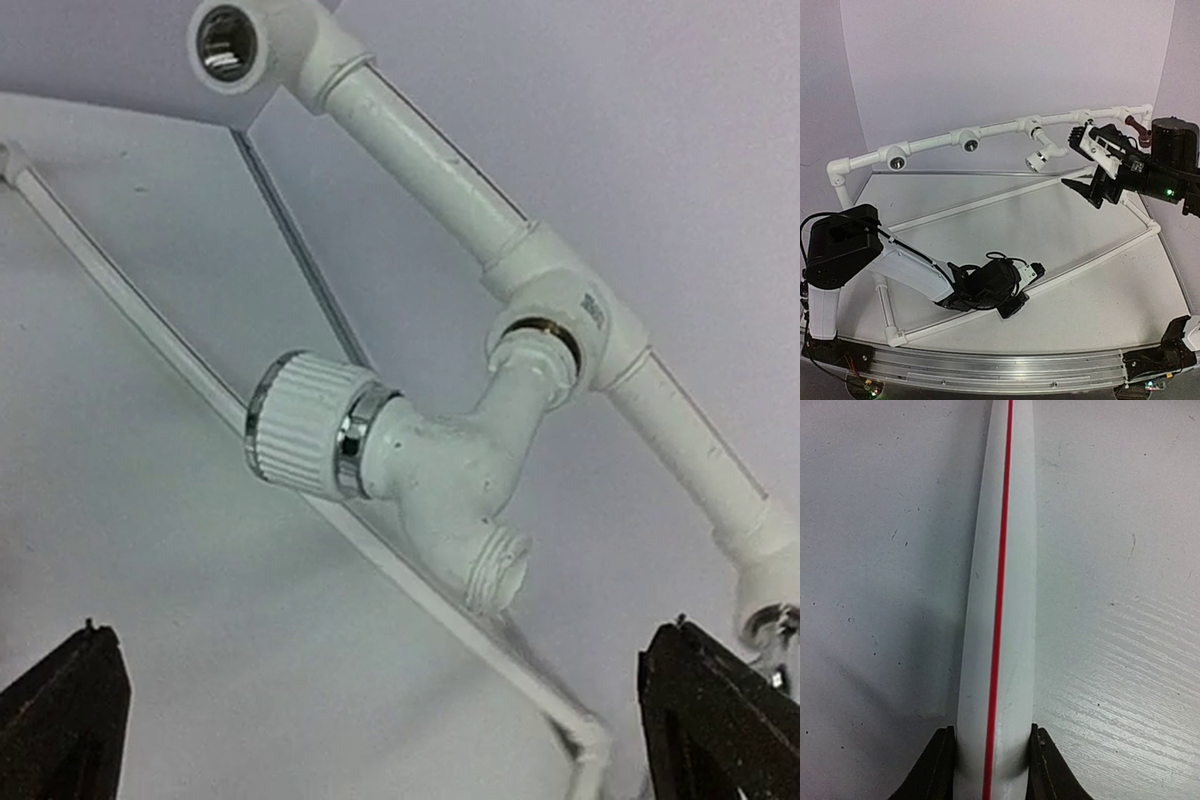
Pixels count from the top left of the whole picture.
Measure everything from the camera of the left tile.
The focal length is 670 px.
(1) Horizontally speaking, is the white faucet at (436, 472) right of the tool tip?
Solution: yep
(2) How far is the silver faucet at (776, 631) laterally from where the fingertips are?
Solution: 0.148 metres to the right
(3) In gripper-forward terms, how far away is the white faucet at (436, 472) from the tips?
Solution: 0.065 metres
